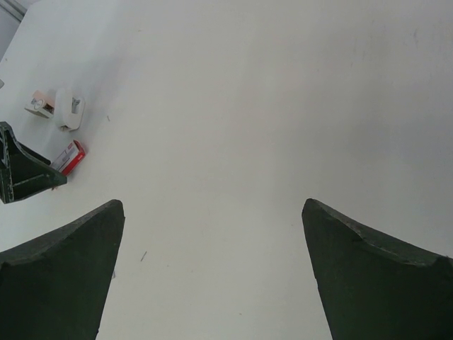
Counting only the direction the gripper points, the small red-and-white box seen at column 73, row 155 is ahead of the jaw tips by 221 millimeters.
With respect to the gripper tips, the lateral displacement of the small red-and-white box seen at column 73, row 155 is 210 millimeters to the left.
